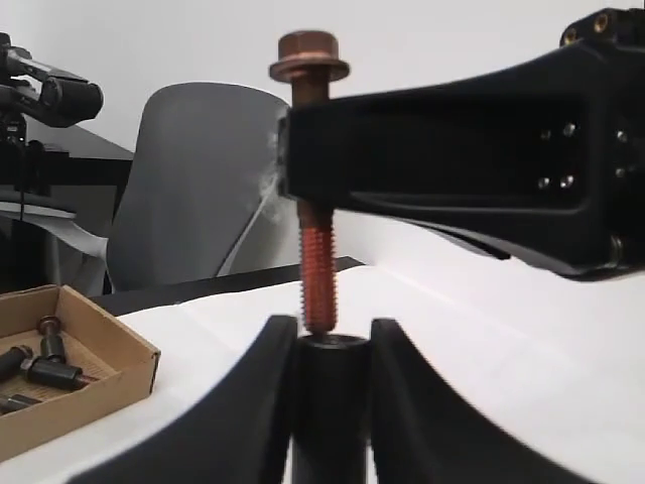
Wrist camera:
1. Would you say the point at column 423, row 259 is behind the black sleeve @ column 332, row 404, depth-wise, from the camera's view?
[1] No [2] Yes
2
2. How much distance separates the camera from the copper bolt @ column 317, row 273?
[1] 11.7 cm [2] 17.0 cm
1
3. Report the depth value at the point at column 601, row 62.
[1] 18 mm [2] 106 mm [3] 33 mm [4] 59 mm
2
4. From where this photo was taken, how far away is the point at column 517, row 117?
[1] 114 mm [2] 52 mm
1
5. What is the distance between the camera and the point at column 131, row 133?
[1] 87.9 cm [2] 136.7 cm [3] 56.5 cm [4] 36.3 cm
2
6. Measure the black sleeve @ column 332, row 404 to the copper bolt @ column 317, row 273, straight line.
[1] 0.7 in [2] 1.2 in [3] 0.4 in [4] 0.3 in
2
